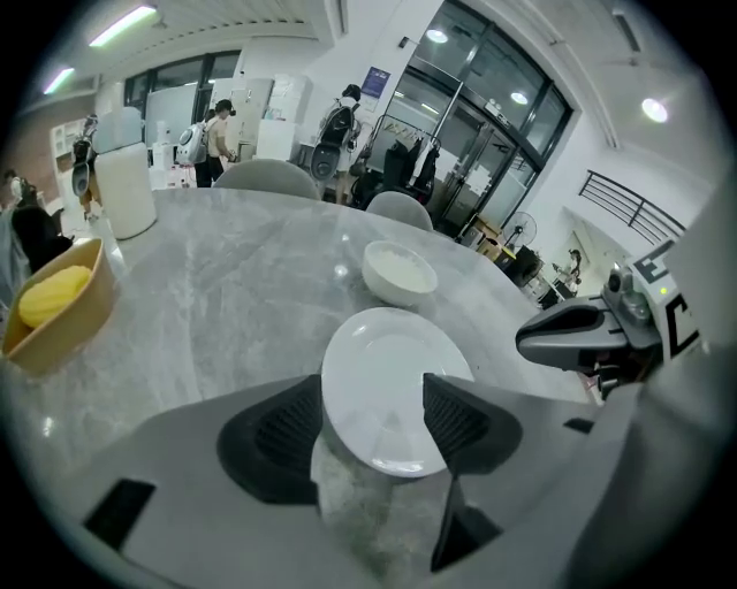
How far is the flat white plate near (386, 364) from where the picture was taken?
Roughly 0.16 metres.
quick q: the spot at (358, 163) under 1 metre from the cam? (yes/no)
no
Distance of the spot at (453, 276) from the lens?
The camera is 0.36 metres from the spot at (453, 276).
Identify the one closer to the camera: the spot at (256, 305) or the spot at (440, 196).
Going with the spot at (256, 305).
